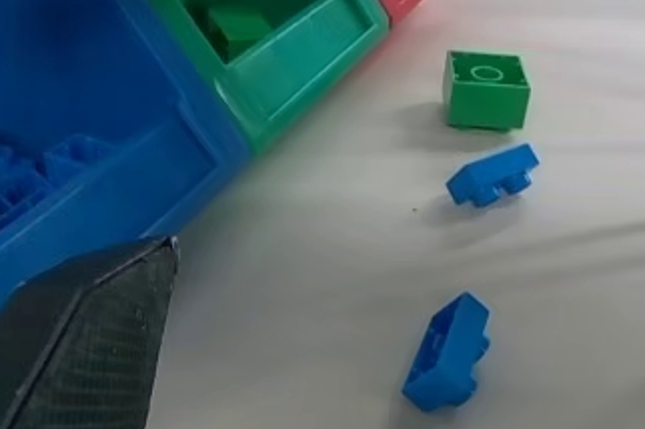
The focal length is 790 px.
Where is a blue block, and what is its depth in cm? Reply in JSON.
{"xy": [439, 381], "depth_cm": 20.3}
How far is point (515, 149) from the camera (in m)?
0.295
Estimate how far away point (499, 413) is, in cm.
21.5
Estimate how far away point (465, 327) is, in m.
0.216
